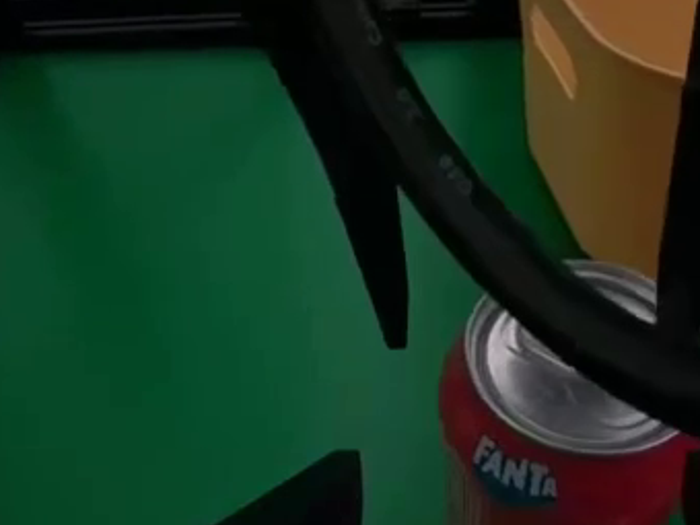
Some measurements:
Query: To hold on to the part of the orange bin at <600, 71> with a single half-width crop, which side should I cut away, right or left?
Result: Left
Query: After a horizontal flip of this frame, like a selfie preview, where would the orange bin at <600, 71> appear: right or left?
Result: Left
